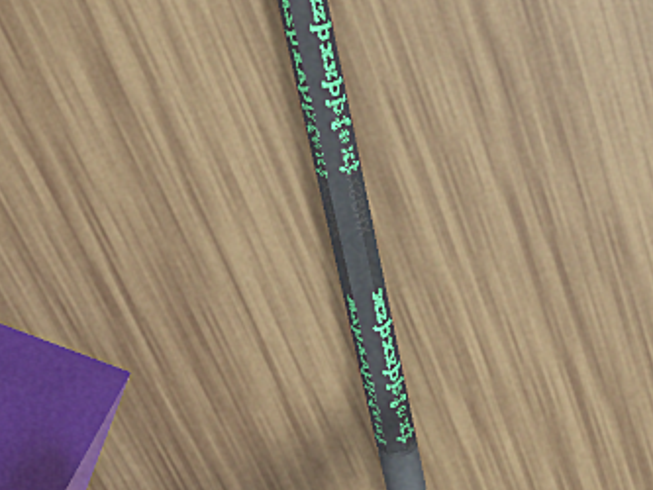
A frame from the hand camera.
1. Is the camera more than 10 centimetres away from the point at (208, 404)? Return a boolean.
true
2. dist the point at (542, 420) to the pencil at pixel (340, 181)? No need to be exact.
8 centimetres
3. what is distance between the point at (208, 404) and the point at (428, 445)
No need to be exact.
5 centimetres
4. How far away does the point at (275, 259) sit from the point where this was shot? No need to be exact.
20 centimetres
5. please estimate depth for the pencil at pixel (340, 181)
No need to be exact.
19 centimetres
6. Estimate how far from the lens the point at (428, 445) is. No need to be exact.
21 centimetres
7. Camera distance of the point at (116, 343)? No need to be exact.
21 centimetres
